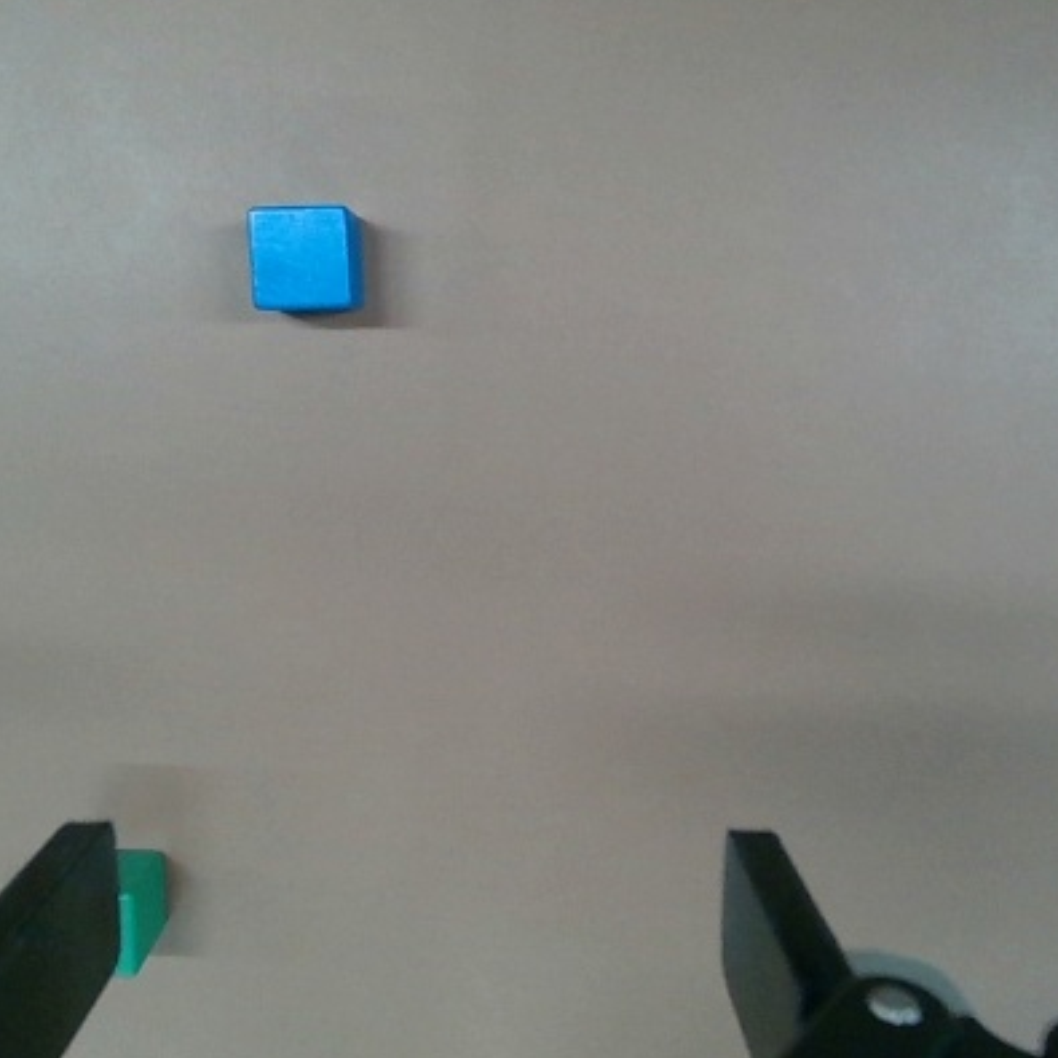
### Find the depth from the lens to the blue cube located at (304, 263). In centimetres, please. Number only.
51.0

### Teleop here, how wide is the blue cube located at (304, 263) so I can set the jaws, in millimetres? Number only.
55

